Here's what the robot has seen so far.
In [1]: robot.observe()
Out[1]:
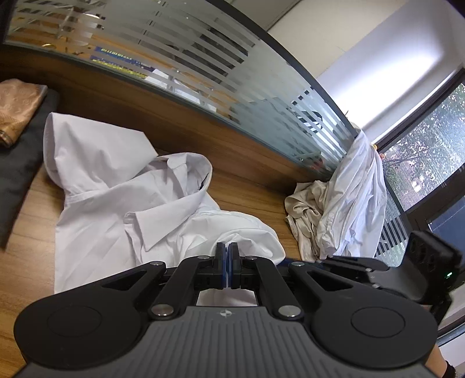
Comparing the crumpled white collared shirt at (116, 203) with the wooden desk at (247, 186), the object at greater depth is the wooden desk.
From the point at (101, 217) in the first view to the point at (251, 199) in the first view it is 441 mm.
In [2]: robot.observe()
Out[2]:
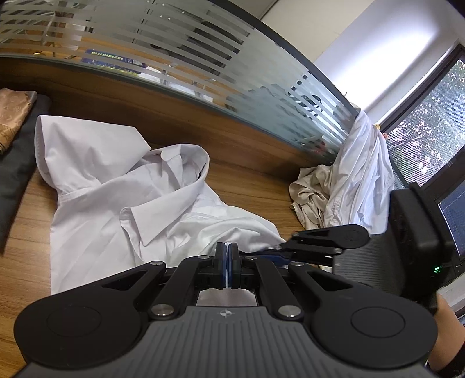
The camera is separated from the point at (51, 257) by 214 mm.
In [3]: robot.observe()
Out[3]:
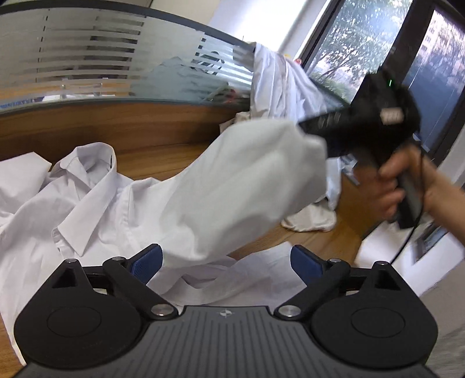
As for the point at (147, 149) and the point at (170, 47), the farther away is the point at (147, 149).
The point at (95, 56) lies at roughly 294 mm from the camera.
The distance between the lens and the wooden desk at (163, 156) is 562 mm.
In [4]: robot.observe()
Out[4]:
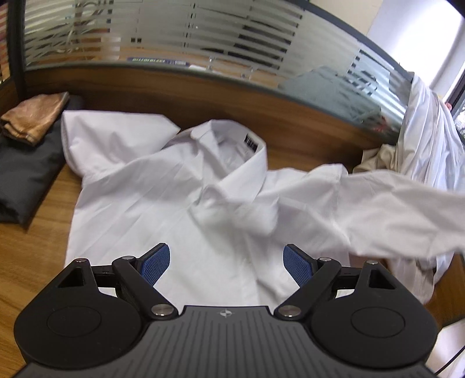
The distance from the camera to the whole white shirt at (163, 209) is 330 mm.
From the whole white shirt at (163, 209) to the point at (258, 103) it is 297 mm.
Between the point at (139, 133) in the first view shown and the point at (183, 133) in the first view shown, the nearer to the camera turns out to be the point at (139, 133) in the first view shown.
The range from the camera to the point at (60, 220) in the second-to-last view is 272 mm.
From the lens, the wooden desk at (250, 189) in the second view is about 613 mm away.
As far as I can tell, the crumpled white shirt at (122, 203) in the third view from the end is 314 mm from the camera.
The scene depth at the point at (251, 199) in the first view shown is 645 mm.
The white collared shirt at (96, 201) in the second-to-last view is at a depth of 303 mm.
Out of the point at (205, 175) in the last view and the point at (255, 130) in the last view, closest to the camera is the point at (205, 175) in the last view.
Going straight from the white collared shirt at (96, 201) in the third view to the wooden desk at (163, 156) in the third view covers 284 mm.
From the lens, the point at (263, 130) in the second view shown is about 549 mm away.
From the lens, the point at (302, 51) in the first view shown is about 1140 mm away.
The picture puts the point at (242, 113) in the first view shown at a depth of 477 mm.
